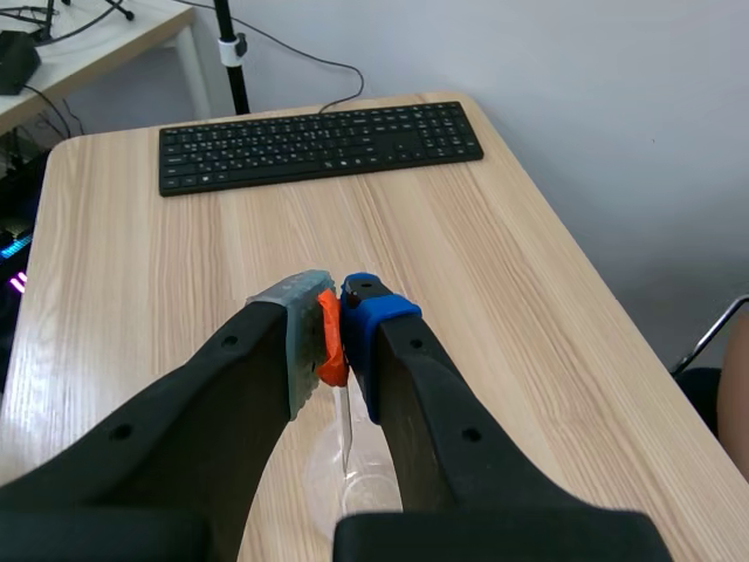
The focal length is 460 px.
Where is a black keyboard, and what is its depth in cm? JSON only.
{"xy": [214, 157], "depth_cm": 57.0}
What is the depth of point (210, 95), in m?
0.941
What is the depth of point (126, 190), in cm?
54.8
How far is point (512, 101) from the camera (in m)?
0.682
